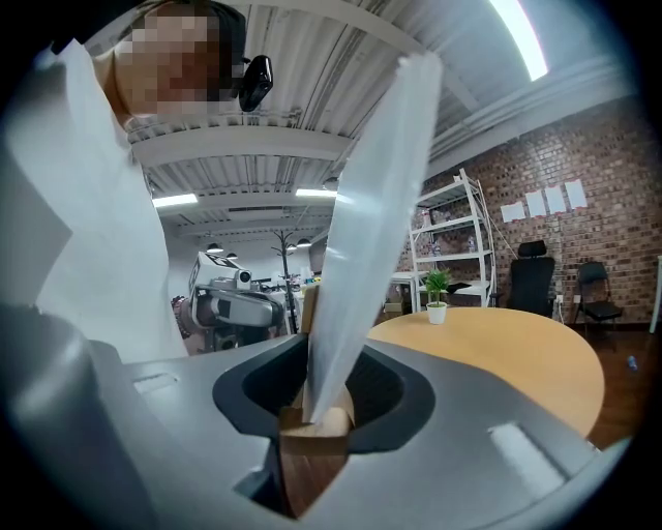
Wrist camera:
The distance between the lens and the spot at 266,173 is 275.5cm.
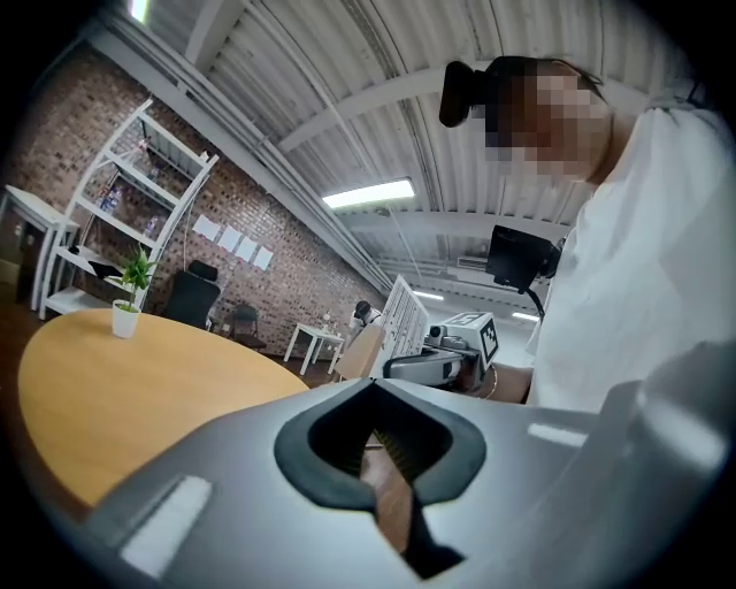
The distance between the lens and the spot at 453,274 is 336.7cm.
